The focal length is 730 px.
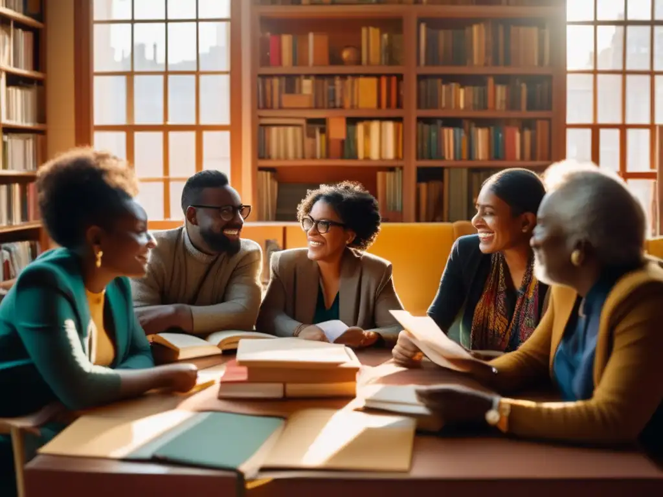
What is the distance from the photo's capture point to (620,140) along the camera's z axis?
5520 mm

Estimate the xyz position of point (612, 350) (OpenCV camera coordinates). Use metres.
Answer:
(0.50, 0.18, 1.31)

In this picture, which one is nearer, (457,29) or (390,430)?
(390,430)

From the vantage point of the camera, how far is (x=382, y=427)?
1.35 metres

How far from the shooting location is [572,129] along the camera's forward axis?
217 inches

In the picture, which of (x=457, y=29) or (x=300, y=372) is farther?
(x=457, y=29)

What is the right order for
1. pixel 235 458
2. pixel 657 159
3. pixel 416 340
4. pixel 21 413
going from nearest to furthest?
1. pixel 235 458
2. pixel 21 413
3. pixel 416 340
4. pixel 657 159

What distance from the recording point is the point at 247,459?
1181mm

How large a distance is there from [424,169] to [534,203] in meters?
3.09

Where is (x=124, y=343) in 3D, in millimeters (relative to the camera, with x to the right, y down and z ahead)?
(-503, 232, 1785)

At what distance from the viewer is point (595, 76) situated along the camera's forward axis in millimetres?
5484

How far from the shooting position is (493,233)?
2352mm

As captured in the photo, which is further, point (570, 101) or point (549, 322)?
point (570, 101)

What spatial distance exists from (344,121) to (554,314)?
3678 mm

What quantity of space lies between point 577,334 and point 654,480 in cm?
41

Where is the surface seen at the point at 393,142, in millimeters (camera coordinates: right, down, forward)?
(437, -753, 5195)

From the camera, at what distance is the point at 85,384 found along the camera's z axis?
146cm

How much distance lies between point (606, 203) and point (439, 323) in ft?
4.14

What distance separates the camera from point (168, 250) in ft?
8.46

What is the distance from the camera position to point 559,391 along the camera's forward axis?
1.62 meters

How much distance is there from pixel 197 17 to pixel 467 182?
7.65 feet

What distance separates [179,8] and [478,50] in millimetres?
2212

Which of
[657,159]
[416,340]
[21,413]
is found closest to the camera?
[21,413]
